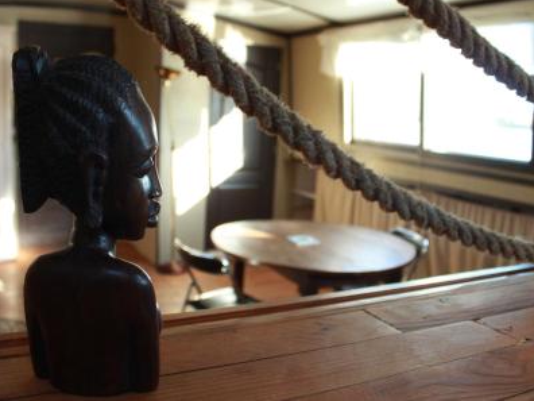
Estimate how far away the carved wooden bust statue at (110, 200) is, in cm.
63.4
